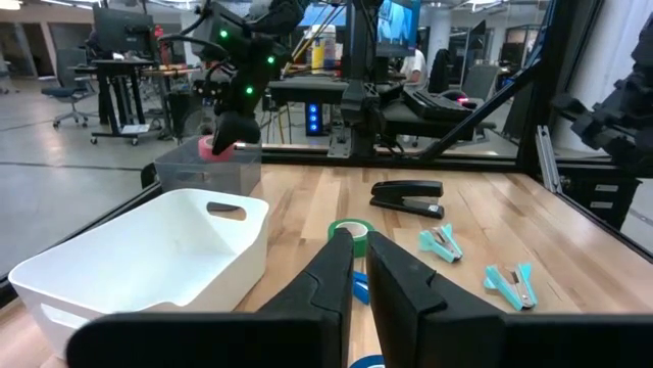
Q: If the robot shifts sideways to the camera's right, does it go toward or away from the teal staple remover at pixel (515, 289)? Format: JSON
A: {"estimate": "toward"}
Q: Holding the gripper still, which way must the teal staple remover be shifted, left or right as the camera sees it, to end up at the gripper? Format: JSON
A: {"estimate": "left"}
